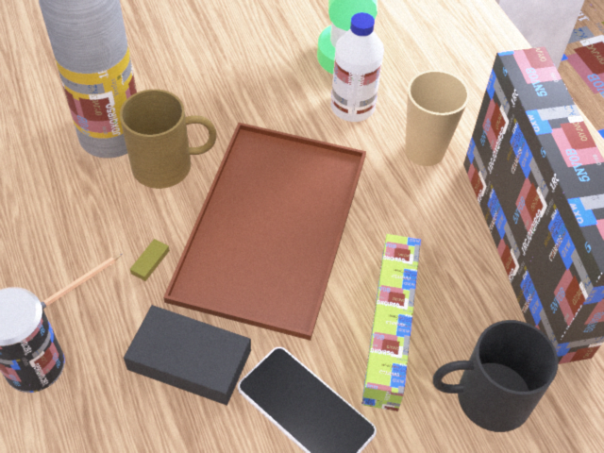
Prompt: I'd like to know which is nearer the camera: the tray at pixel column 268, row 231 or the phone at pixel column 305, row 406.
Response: the phone

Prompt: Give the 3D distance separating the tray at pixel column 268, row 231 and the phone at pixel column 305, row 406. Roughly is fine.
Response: roughly 237 mm

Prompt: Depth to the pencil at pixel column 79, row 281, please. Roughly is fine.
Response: roughly 983 mm

